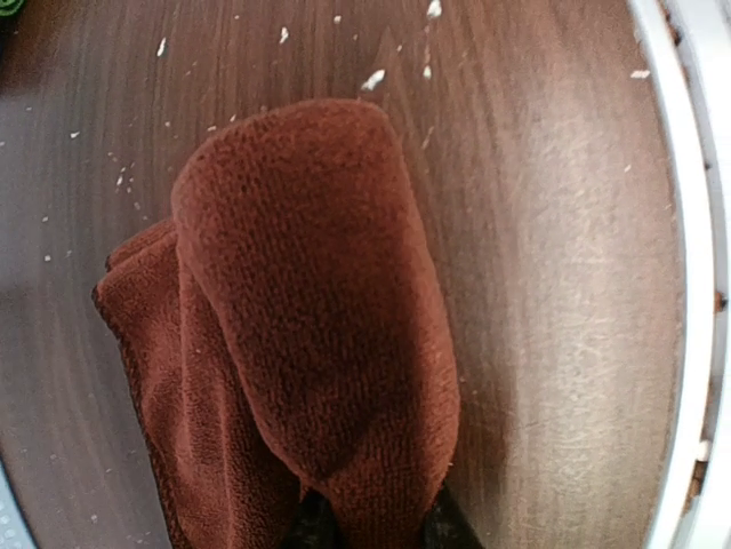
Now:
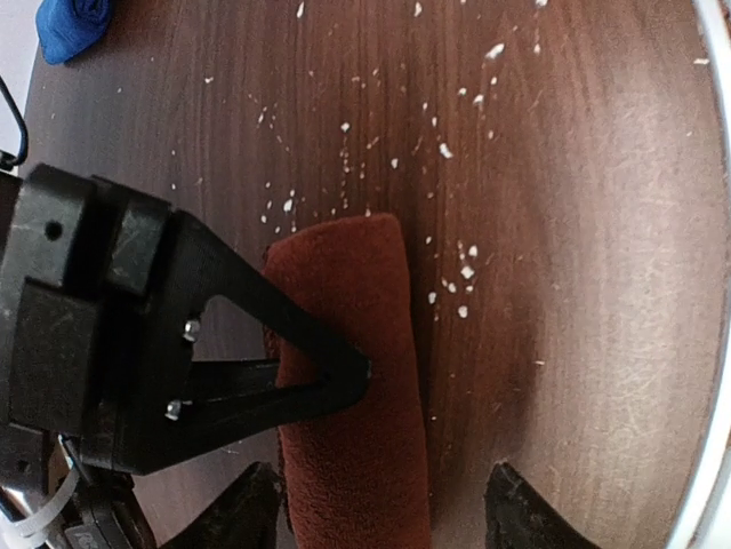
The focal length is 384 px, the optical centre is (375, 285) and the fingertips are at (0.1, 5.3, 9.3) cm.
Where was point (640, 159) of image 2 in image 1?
[564, 207]
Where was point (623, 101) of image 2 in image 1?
[540, 132]
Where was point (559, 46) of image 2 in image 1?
[455, 66]
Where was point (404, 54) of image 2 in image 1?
[266, 93]
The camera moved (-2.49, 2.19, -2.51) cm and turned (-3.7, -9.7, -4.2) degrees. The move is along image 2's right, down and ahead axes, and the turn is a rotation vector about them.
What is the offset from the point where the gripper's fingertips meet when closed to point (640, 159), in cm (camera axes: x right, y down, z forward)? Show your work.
Match in image 1: (564, 207)
Lens distortion: too large to triangulate
Depth ≈ 11.1 cm
Right of the camera ≈ 9.6 cm
Down from the camera ≈ -4.5 cm
From the fingertips = (right, down, depth) − fingertips = (9.6, -4.5, 11.1) − (0.1, 5.3, 9.3) = (9.5, -9.8, 1.8) cm
Would closing now pinch that exact spot? no
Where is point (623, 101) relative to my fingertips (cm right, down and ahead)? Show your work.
Match in image 1: (540, 132)
Lens distortion: too large to triangulate
Depth ≈ 11.0 cm
Right of the camera ≈ 9.1 cm
Down from the camera ≈ -6.8 cm
From the fingertips = (right, down, depth) − fingertips = (9.1, -6.8, 11.0) − (0.1, 5.3, 9.3) = (9.0, -12.1, 1.7) cm
Would closing now pinch that exact spot? no
